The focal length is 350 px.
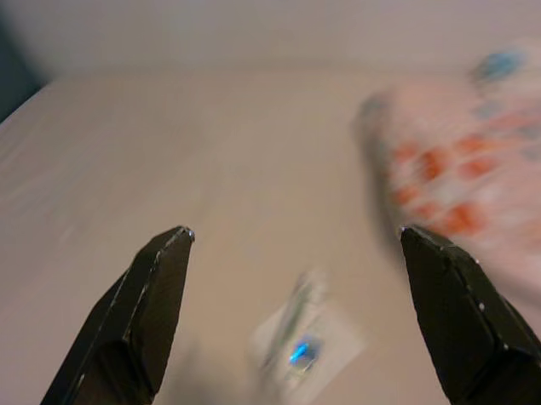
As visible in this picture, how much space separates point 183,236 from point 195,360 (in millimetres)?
355

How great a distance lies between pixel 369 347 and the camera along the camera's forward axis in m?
0.382

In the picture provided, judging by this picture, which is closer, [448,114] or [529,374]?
[529,374]

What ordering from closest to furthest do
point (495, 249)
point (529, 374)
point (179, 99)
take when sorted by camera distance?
1. point (529, 374)
2. point (495, 249)
3. point (179, 99)

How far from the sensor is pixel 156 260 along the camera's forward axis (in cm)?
8.3

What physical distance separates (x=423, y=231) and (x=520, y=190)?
32.9 cm

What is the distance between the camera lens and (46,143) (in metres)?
0.835

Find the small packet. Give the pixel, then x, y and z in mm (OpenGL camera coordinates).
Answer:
(305, 347), at (39, -161, -385)

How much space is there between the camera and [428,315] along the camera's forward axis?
3.54 inches

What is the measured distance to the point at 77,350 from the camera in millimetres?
64

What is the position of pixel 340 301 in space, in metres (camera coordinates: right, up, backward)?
(0.084, -0.120, -0.419)

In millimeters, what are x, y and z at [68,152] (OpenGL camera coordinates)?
(-468, 115, -806)

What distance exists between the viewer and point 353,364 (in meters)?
0.372

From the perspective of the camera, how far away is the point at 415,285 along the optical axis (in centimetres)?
10.0

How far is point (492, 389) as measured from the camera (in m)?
0.068

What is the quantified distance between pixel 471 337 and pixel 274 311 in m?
0.370

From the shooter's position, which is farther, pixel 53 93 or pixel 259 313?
pixel 53 93

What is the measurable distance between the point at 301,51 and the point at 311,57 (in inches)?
1.20
